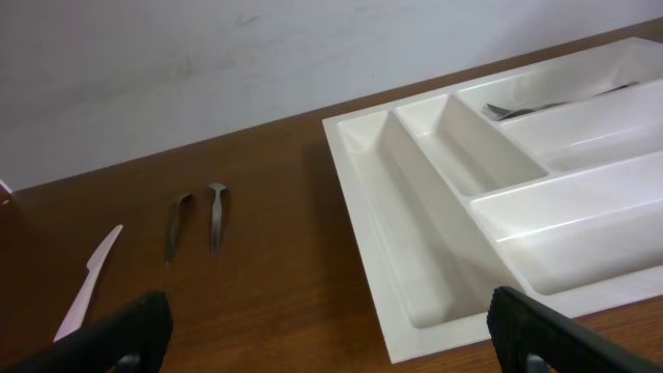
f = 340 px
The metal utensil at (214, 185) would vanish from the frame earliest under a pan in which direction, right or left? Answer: right
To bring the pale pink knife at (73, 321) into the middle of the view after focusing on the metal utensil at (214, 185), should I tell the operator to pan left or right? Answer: left
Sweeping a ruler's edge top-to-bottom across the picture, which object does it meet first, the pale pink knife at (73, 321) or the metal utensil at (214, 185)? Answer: the metal utensil
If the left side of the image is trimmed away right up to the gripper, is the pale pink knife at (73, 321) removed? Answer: yes
